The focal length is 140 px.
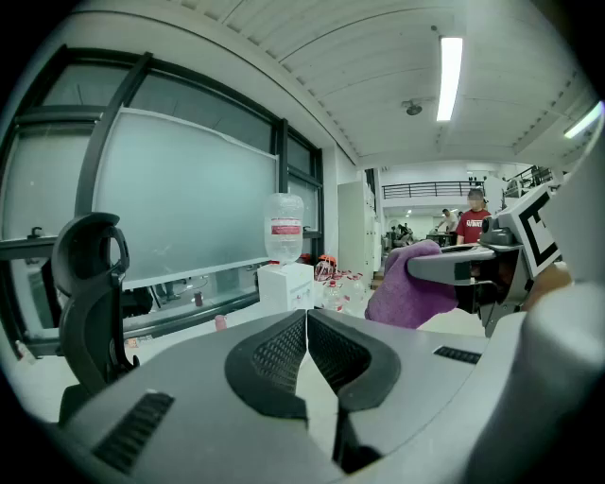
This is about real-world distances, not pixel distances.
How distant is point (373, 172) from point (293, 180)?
555.0 centimetres

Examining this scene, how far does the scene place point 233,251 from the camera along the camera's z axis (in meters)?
1.217

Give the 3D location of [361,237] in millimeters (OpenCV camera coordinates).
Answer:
(839, -57, 1968)

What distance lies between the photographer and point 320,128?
5.840ft

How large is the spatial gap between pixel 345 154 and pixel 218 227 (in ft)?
8.943

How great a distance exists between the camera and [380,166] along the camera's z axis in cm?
287.2

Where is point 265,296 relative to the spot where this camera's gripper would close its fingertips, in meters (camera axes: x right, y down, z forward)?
(-0.270, 0.324, 0.819)

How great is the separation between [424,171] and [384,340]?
7268 millimetres

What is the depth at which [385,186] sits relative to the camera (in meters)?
5.701

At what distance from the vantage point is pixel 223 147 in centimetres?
105.6

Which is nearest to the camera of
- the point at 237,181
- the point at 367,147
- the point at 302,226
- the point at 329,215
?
the point at 302,226

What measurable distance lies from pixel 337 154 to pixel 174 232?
2513mm

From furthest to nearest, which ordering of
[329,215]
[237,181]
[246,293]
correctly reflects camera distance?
1. [329,215]
2. [246,293]
3. [237,181]

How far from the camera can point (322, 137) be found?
6.507ft

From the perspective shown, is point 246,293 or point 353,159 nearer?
point 246,293

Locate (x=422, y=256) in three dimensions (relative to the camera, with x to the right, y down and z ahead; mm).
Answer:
(142, 18, 142)

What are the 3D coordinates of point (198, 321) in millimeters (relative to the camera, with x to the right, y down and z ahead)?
(-840, 648, 909)

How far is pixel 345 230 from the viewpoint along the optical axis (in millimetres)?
2119

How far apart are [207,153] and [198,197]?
390 mm

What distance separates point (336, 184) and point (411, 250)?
2.289 m

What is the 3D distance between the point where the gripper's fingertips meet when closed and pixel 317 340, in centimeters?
2.7

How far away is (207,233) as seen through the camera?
1026 mm

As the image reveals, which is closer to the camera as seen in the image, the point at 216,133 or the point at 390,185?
the point at 216,133

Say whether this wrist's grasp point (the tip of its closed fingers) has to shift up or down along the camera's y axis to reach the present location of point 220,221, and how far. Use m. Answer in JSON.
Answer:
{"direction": "up", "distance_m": 0.225}

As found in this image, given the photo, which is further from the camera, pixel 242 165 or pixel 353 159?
pixel 353 159

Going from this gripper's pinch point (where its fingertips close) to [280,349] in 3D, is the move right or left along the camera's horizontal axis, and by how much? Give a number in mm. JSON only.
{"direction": "left", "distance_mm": 22}

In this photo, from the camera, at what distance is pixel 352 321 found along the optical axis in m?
0.084
